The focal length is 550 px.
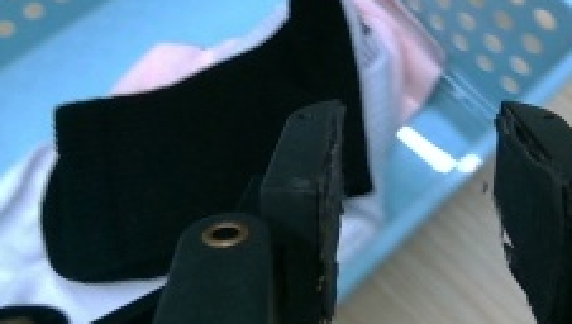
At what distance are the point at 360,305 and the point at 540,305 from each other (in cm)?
15.4

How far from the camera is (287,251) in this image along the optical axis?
0.077m

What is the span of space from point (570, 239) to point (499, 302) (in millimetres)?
165

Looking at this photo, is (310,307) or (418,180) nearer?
(310,307)

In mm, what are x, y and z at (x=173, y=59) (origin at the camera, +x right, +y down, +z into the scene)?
(-52, -49, 267)

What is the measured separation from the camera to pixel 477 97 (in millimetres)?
247

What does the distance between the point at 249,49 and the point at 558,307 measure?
0.182 metres

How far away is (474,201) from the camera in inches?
9.21

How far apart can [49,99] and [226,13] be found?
93 mm

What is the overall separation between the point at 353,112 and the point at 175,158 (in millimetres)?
73

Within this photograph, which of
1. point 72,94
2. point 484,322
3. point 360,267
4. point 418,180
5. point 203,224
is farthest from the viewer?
point 72,94

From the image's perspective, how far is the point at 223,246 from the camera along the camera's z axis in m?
0.071

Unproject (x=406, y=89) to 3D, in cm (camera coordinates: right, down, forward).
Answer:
(5.5, -3.3, 24.4)

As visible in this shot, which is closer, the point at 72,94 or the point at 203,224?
the point at 203,224

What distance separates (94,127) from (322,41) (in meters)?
0.098

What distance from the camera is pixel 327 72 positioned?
0.678ft

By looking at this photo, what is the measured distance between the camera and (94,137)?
23.1 cm

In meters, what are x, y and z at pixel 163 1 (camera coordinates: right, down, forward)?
(-0.063, -0.084, 0.292)

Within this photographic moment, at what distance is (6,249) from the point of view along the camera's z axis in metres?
0.242

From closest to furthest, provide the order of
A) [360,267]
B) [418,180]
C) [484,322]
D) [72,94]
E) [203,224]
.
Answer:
[203,224] < [360,267] < [484,322] < [418,180] < [72,94]

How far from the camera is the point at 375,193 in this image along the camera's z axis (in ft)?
0.658

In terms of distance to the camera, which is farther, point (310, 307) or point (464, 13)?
point (464, 13)

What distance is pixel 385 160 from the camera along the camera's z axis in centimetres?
23.6
